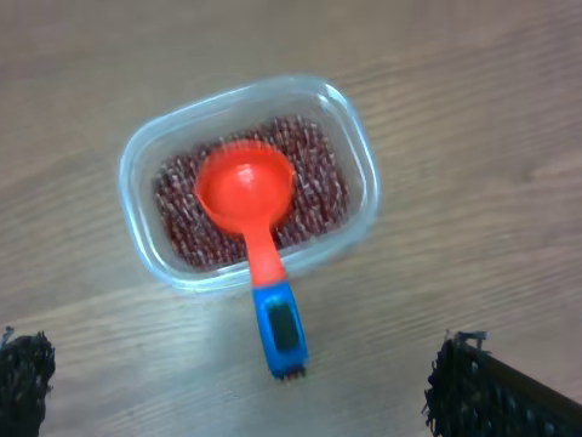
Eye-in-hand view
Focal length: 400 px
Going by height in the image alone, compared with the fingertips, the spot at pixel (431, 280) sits higher.
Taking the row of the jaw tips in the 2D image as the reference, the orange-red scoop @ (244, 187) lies above it.
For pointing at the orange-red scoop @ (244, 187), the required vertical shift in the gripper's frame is down.
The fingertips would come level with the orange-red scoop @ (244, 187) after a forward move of 20 centimeters.
